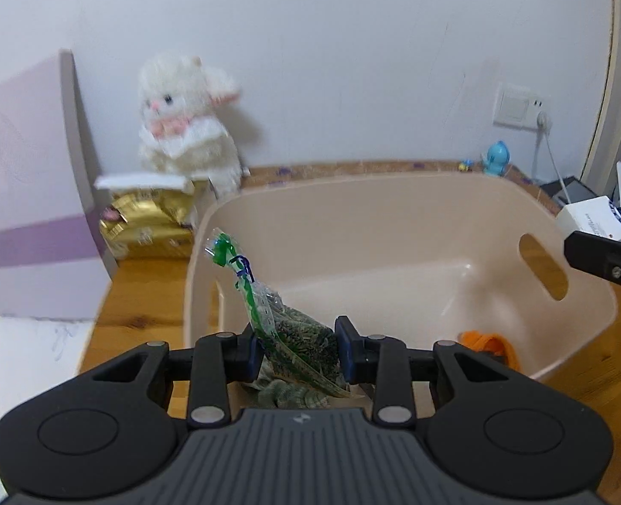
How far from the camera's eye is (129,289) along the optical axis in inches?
12.85

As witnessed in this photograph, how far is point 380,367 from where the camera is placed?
0.273 ft

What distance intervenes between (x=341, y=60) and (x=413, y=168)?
0.746ft

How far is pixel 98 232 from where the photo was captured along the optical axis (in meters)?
0.483

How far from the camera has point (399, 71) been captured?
17.94 inches

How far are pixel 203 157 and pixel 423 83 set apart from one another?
1.258 ft

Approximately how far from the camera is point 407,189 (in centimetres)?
27.9

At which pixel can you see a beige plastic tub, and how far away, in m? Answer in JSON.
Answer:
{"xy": [408, 206], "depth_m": 0.289}

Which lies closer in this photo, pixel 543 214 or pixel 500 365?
pixel 500 365

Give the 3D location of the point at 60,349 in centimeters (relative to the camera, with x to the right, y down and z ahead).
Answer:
(-53.0, 21.3, 50.2)

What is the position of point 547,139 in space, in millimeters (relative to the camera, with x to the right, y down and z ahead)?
(550, -255, 551)

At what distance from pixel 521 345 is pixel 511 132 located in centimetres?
49.9

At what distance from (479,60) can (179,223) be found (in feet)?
1.853

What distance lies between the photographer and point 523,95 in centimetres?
48.3

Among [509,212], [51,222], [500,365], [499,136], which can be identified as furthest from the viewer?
[499,136]

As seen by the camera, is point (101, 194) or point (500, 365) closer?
point (500, 365)

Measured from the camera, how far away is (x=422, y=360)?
0.304 ft

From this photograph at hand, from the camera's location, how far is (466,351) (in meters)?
0.088
